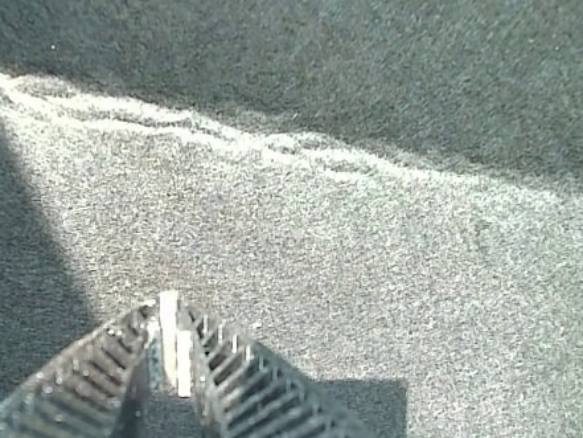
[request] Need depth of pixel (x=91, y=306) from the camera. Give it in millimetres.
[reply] around 199 mm
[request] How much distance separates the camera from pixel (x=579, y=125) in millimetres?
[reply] around 201 mm
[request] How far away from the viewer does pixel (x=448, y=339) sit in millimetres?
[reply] around 213 mm
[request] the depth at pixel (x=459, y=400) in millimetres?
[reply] around 219 mm
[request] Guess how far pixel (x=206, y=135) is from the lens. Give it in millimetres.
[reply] around 191 mm
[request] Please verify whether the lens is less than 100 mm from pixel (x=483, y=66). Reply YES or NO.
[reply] NO
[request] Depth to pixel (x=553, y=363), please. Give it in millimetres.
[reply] around 219 mm
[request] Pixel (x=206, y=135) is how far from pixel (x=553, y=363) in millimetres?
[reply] around 142 mm
